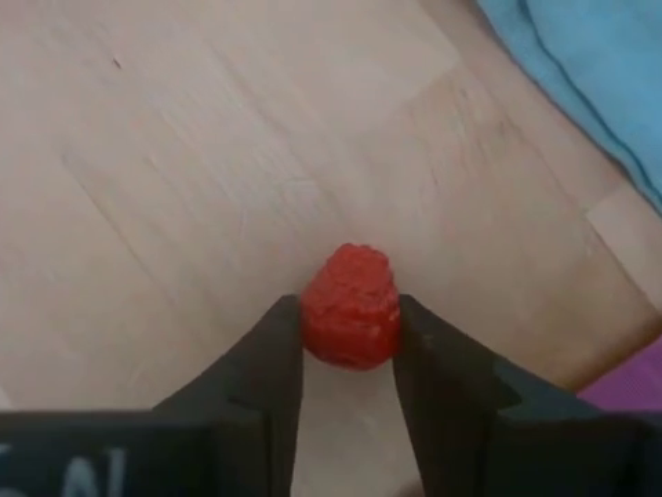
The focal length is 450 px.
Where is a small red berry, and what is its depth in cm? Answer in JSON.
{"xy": [352, 307], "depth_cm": 8.6}
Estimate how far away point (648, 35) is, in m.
0.09
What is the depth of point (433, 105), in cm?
9.5
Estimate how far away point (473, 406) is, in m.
0.07
